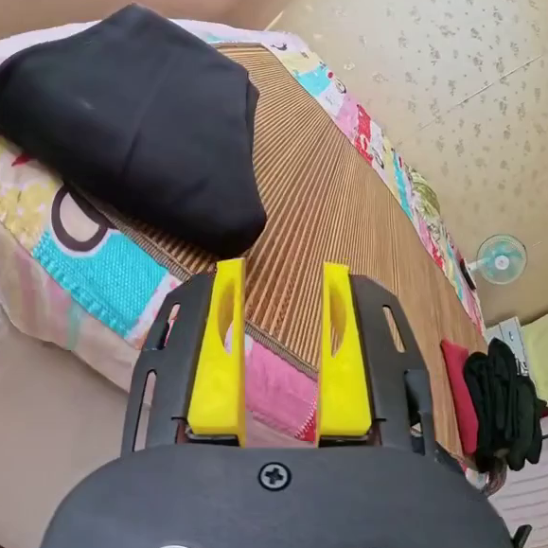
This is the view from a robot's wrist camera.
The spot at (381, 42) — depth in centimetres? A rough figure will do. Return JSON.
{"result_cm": 122}

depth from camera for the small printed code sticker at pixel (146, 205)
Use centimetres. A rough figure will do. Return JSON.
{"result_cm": null}

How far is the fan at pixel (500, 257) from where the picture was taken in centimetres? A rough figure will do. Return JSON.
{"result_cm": 163}

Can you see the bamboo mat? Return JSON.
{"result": true}

